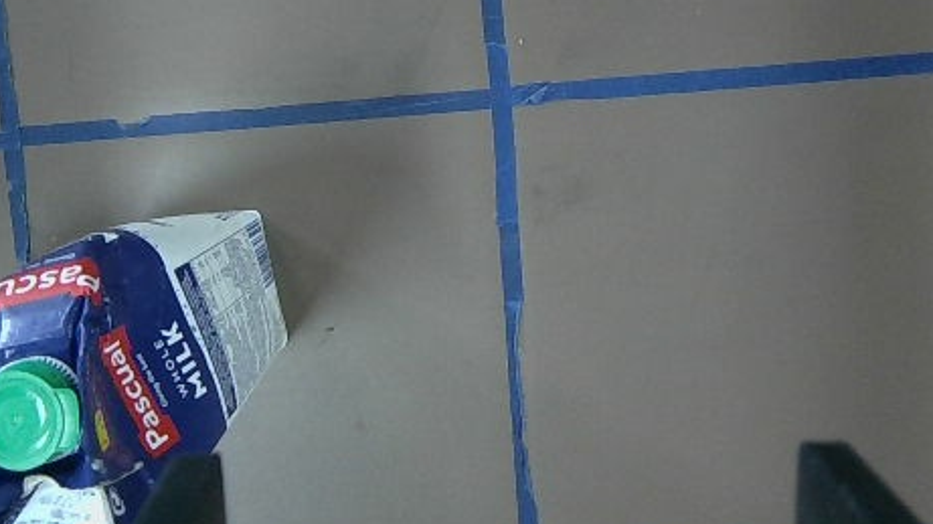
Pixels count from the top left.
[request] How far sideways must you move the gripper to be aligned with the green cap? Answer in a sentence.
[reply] The side offset from the fingertips to the green cap works out to 12.9 centimetres to the left.
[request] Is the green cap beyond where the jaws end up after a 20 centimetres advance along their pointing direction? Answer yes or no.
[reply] no
